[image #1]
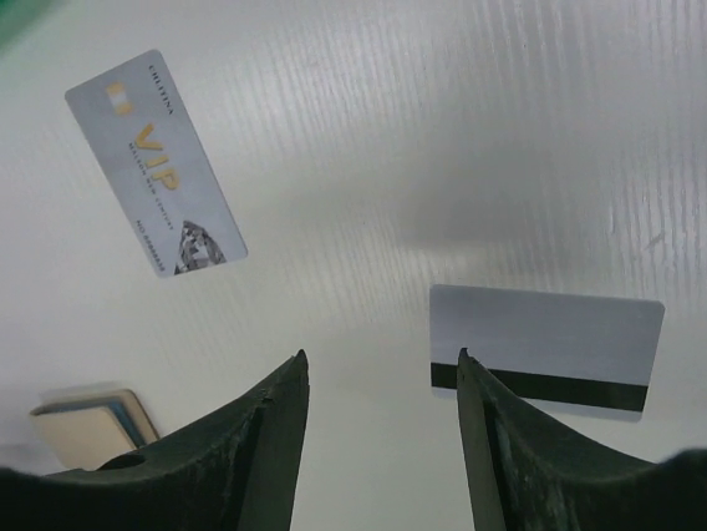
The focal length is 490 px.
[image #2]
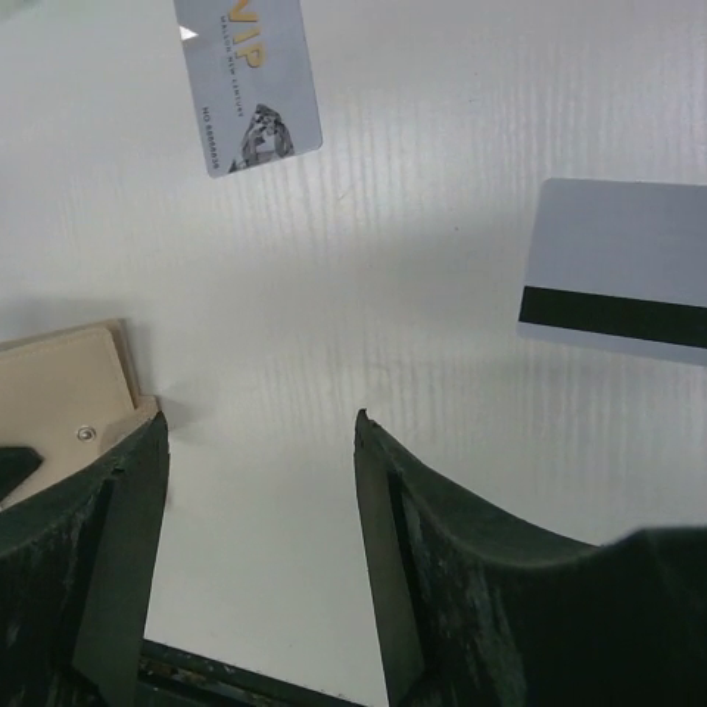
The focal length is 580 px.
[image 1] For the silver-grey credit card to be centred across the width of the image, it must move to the right.
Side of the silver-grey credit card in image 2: left.
